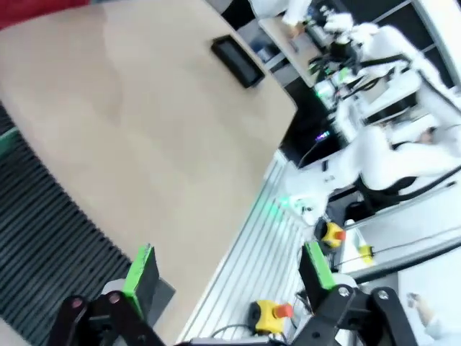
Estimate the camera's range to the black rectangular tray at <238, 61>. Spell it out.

Seventy-seven centimetres

